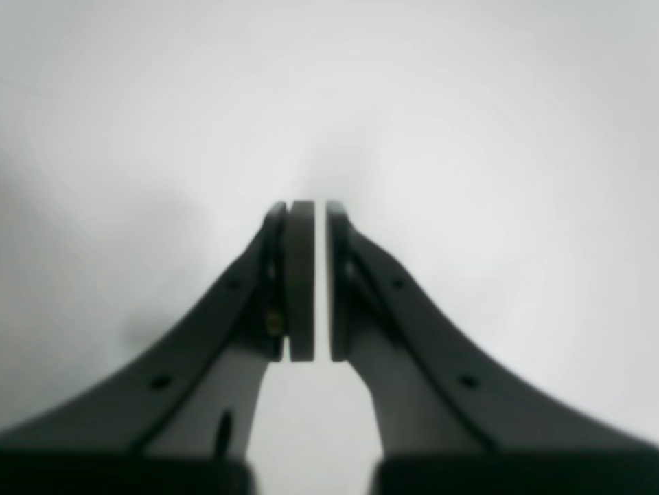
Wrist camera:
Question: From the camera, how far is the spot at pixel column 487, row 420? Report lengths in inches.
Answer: 2.0in

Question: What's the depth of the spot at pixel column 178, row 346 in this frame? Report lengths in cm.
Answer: 6.5cm

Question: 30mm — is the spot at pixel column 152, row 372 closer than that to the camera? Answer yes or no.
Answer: no

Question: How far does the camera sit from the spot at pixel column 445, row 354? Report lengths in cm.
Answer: 6.4cm

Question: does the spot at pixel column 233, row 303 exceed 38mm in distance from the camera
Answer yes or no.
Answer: yes

